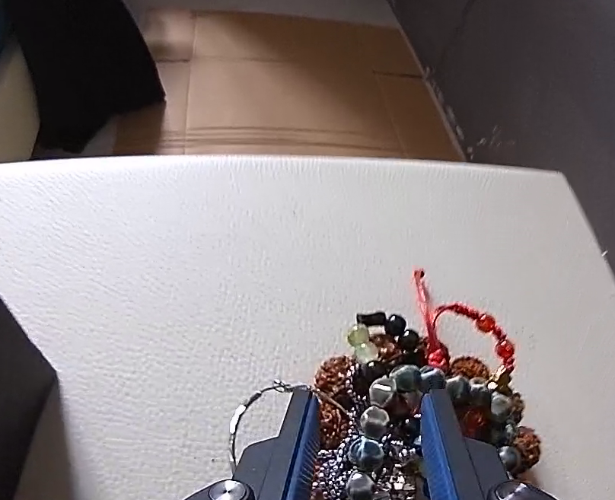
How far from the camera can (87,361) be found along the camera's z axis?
0.15 metres

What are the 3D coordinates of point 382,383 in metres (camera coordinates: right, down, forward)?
(0.022, 0.040, 0.134)

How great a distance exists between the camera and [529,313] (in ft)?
0.63

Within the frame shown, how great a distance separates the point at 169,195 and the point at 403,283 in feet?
0.34

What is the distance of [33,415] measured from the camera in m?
0.13

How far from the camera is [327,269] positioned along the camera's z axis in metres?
0.19

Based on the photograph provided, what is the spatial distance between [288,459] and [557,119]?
73.9 centimetres

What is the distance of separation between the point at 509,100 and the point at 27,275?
82.2cm

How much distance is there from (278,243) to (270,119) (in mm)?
726

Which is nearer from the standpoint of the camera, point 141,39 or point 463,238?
point 463,238

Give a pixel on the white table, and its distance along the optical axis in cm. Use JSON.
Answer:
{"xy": [210, 249], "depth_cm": 18.2}

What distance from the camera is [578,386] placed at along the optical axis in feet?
0.57

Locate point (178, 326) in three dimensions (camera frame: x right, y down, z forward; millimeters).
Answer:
(-47, 27, 162)

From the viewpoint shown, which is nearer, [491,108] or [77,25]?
[77,25]

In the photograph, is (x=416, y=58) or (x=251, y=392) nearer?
(x=251, y=392)

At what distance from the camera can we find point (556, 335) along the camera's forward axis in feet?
0.62

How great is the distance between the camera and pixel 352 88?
3.202 feet

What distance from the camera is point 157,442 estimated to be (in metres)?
0.14
